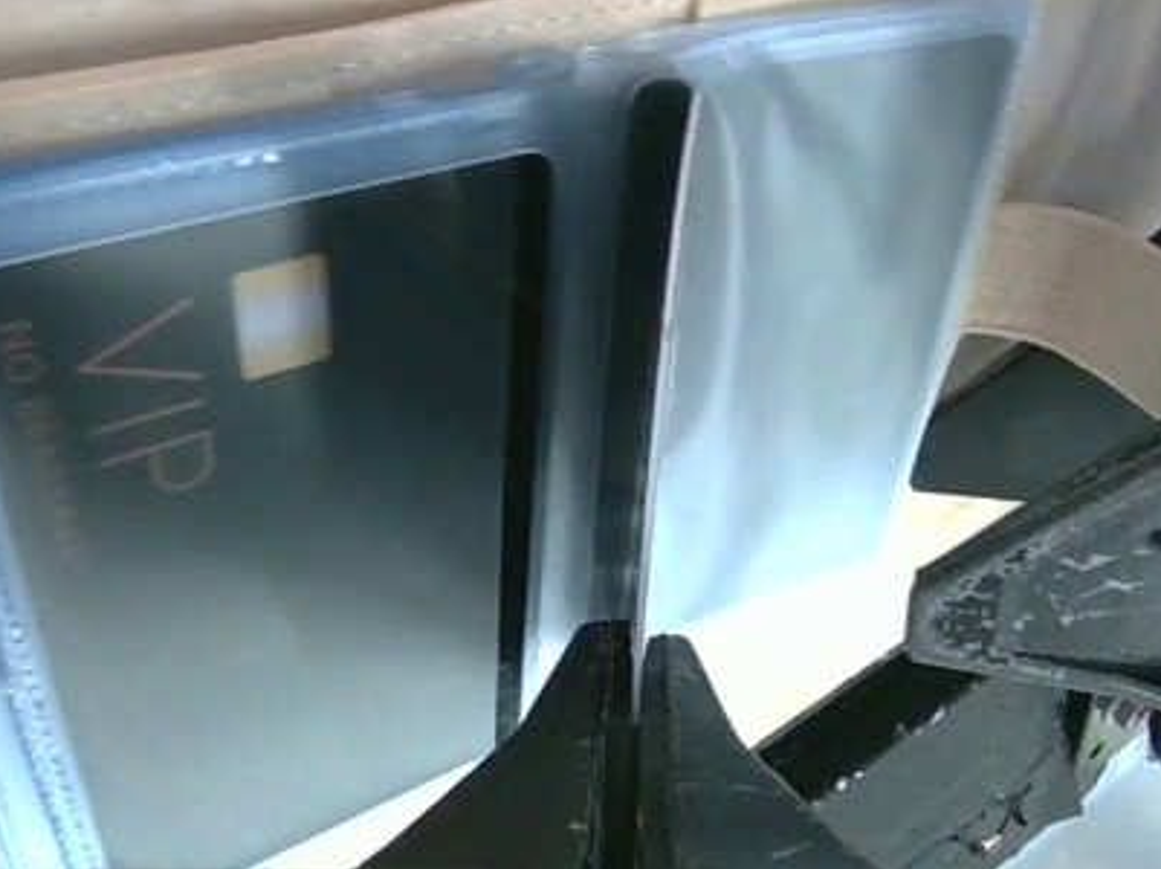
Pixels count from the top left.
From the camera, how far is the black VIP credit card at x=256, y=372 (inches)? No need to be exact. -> Depth: 5 in.
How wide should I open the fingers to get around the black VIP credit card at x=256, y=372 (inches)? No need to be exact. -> It's about 2 in across.
